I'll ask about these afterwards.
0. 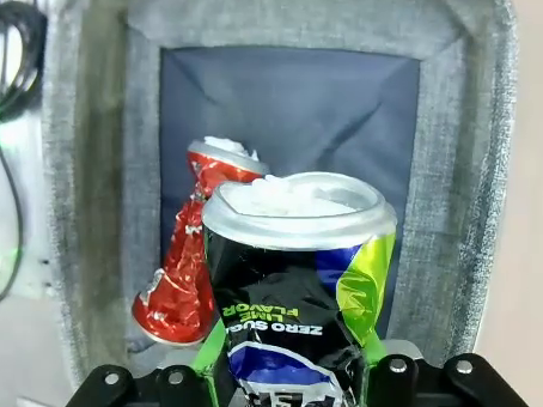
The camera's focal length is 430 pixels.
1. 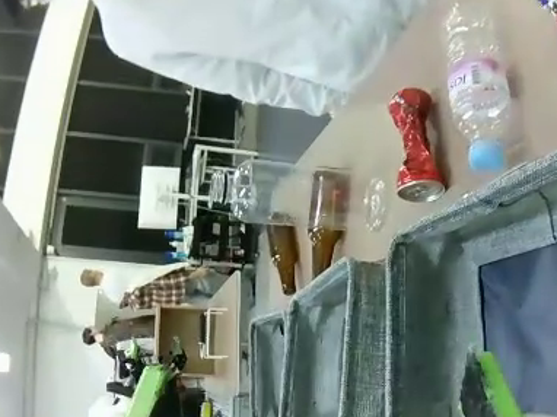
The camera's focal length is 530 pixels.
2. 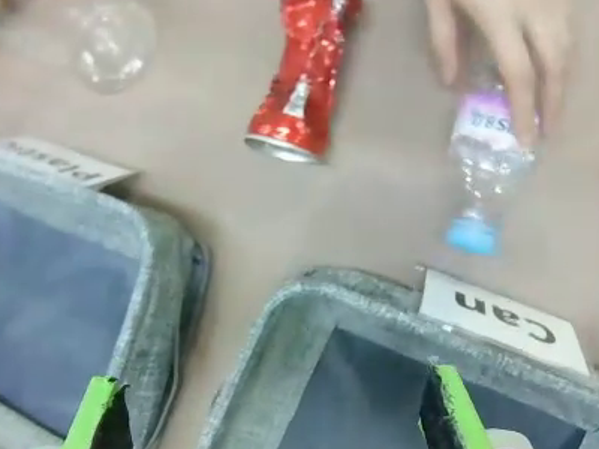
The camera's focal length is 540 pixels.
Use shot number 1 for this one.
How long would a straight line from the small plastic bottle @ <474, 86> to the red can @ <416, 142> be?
roughly 0.126 metres
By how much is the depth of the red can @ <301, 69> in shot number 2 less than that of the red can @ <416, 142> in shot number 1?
0.212 metres
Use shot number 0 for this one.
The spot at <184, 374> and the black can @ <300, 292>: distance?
roughly 0.036 metres
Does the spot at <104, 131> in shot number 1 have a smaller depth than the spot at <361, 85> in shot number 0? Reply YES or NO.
NO
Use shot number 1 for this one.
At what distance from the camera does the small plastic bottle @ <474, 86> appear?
roughly 0.433 metres
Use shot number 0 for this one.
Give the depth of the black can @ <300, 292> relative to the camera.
roughly 0.109 metres
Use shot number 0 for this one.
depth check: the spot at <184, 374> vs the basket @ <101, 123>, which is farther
the basket @ <101, 123>
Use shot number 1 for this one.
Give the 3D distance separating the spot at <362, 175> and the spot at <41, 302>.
roughly 4.681 metres
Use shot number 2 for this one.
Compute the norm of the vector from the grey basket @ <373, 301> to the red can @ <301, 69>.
roughly 0.155 metres
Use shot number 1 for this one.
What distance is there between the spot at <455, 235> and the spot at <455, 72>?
roughly 0.150 metres
